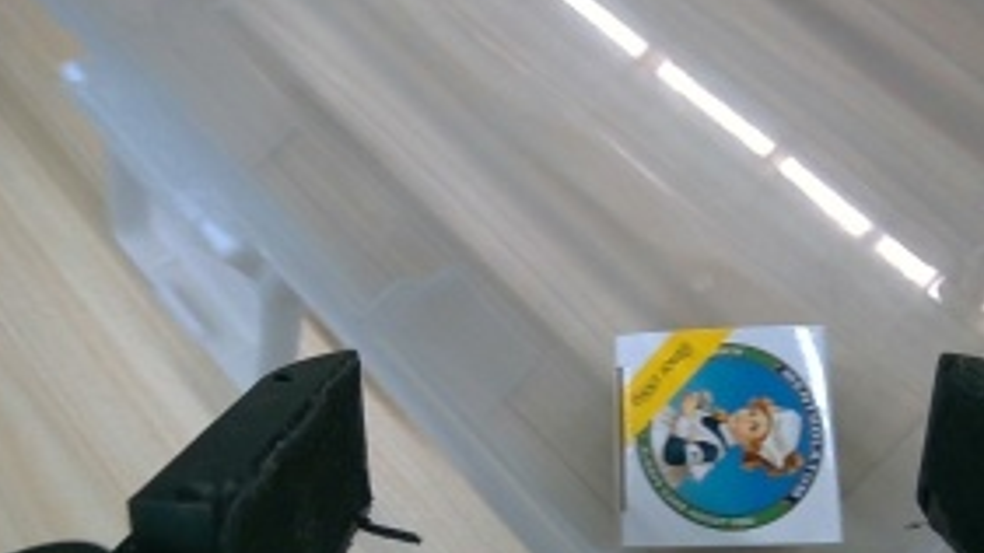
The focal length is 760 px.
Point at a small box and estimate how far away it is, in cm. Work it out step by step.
Pixel: (730, 481)
Endpoints: (726, 331), (731, 544)
Apparent size = sqrt((731 - 726)**2 + (544 - 331)**2) = 213 px
Real size ~ 4.4 cm
Depth = focal length * real size / apparent size = 760 * 4.4 / 213 = 15.7 cm
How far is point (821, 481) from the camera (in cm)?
15.4
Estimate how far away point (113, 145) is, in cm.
15.1
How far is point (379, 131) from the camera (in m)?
0.258
